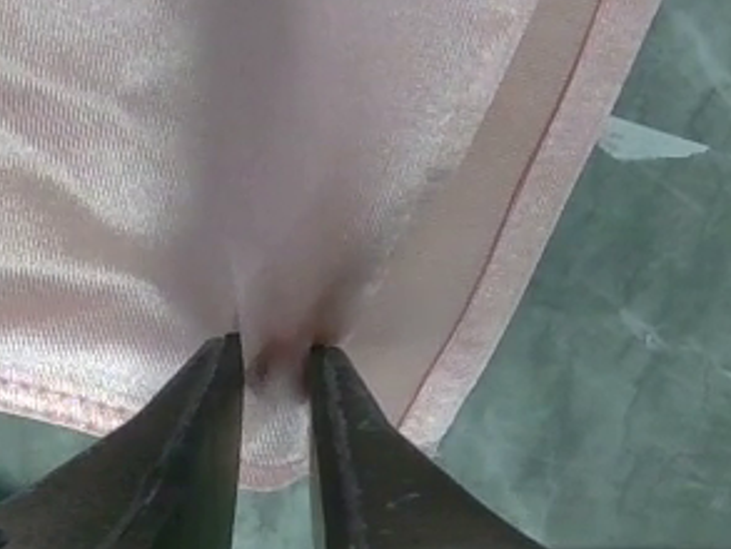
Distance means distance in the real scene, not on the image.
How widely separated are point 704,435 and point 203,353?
9.3cm

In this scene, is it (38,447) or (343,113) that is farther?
(38,447)

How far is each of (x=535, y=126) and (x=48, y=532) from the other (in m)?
0.09

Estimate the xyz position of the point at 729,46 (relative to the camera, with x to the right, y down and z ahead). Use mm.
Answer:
(52, -33, 142)

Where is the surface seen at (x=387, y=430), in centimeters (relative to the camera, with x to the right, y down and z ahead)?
(0.2, 1.7, 10.6)

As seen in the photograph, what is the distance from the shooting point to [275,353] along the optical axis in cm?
15.9

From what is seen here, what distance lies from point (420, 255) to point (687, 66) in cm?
4.8

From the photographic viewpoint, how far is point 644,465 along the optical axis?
183mm

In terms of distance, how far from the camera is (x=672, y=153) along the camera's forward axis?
15.0 cm

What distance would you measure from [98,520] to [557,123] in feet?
0.30

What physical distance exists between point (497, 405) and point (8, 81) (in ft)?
0.32

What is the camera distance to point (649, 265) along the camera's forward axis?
0.526 ft

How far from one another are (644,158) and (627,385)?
0.04 metres

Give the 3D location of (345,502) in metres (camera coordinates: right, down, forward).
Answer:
(-0.002, 0.021, 0.091)

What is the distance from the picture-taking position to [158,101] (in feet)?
0.45

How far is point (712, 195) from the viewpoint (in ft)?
0.51

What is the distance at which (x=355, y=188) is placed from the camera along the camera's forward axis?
146mm

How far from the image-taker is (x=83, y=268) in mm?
149

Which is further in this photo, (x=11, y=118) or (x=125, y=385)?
(x=125, y=385)

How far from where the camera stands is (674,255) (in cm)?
16.0
